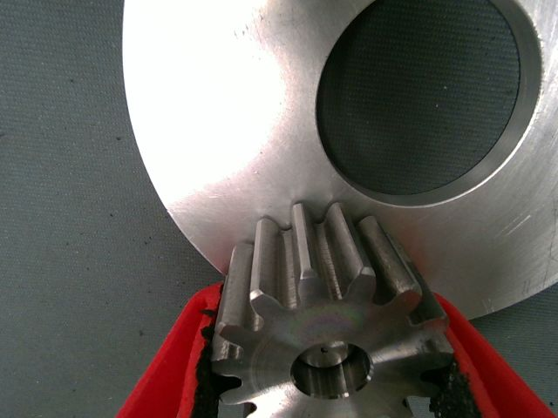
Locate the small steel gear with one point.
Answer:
(331, 305)
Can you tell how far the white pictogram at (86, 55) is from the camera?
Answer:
White pictogram not visible.
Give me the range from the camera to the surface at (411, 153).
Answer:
~91 millimetres.
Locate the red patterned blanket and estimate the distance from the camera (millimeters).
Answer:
No red patterned blanket in this image.
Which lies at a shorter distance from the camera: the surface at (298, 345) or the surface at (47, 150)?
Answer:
The surface at (298, 345).
